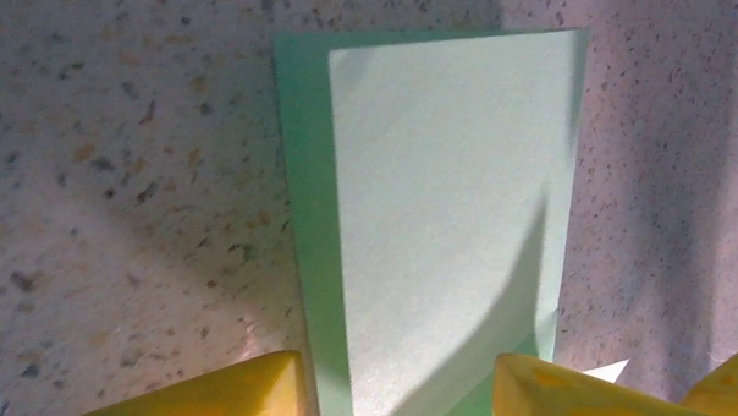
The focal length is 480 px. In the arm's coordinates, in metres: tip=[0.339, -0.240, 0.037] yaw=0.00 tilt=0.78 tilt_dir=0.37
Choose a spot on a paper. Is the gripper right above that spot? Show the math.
Paper: at (452, 217)
Where the gripper would land: (374, 364)
Gap right in the picture ≈ 0.022 m
Gap up in the picture ≈ 0.028 m
Picture right, in the arm's axes = (cos(yaw), sin(yaw)) = (cos(0.00), sin(0.00)) = (1.000, 0.000)
Picture up, in the arm's axes = (-sin(yaw), cos(yaw)) = (0.000, 1.000)
Move = gap right * picture right + gap up * picture up = 0.022 * (1.000, 0.000) + 0.028 * (0.000, 1.000) = (0.022, 0.028) m
New position = tip + move = (0.339, -0.240) + (0.022, 0.028) = (0.361, -0.212) m
Length of the move = sqrt(0.022^2 + 0.028^2) = 0.036 m
Lined up (within 0.02 m)? 0.036 >= 0.02, so no
